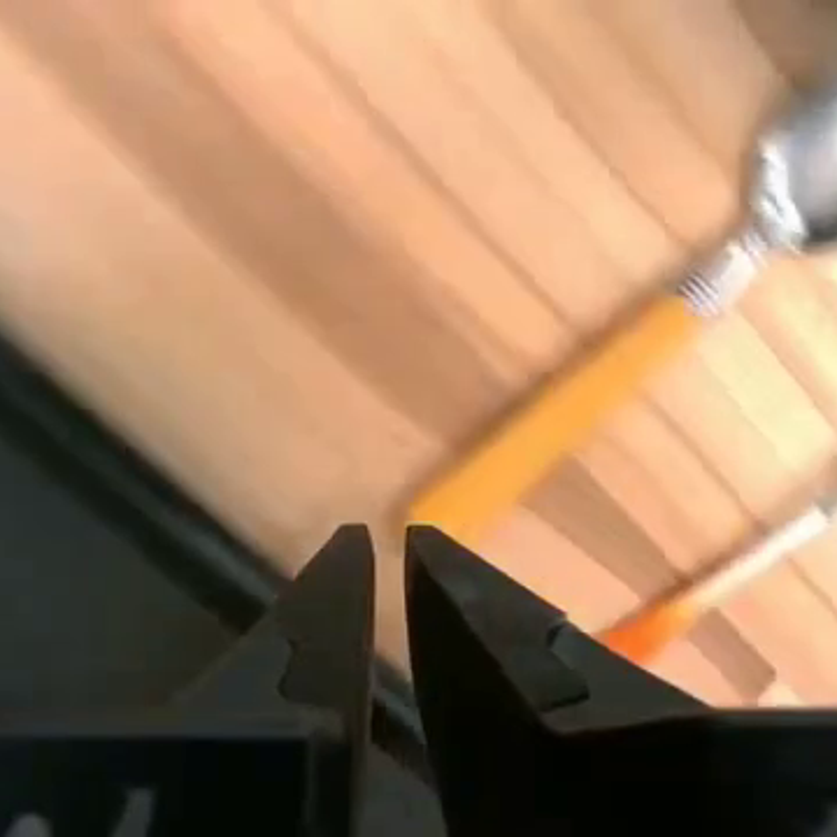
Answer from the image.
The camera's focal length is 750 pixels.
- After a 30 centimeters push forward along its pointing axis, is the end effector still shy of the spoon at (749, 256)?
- no
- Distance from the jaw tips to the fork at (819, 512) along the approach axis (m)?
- ~0.108 meters
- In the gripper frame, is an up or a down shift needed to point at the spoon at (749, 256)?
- up
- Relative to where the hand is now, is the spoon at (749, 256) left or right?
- right
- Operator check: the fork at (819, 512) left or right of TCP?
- right
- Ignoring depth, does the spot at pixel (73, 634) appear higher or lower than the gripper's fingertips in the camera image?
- lower
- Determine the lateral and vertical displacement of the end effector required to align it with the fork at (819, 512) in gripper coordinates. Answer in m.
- 0.140 meters to the right, then 0.051 meters down
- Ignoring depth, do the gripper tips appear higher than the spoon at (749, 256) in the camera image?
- no
